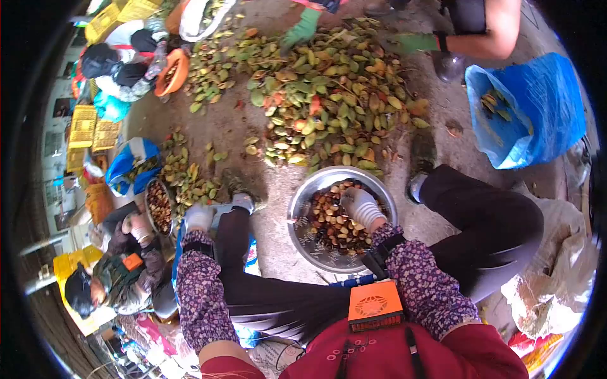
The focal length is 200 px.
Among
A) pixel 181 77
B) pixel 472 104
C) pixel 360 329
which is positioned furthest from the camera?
pixel 181 77

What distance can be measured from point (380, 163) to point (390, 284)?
43.7 cm

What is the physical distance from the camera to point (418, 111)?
0.538 meters

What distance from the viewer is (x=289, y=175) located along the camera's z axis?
0.722m

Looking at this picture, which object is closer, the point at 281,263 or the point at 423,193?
the point at 423,193

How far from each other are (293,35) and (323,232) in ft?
2.325

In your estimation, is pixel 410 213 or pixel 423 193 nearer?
pixel 423 193

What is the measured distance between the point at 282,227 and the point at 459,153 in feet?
2.418

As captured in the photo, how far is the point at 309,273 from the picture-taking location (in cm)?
78.2

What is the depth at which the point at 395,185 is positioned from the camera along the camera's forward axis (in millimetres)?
615

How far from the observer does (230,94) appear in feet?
2.401

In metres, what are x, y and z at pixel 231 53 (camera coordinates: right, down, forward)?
(-0.370, -0.696, 0.679)

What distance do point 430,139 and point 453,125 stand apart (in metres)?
0.132

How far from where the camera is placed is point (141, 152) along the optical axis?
824mm

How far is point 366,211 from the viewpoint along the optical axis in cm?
40.4

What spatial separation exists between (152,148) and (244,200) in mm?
814

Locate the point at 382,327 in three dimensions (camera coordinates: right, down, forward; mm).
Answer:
(112, 196, 232)

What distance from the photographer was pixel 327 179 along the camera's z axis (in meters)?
0.673

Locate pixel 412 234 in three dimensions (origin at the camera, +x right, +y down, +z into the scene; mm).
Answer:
(375, 131, 627)

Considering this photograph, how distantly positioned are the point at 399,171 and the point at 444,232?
0.970 ft

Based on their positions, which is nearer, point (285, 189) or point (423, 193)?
point (423, 193)

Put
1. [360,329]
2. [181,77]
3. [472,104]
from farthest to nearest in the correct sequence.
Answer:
[181,77] > [472,104] > [360,329]

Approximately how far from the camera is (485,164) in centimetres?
48.1
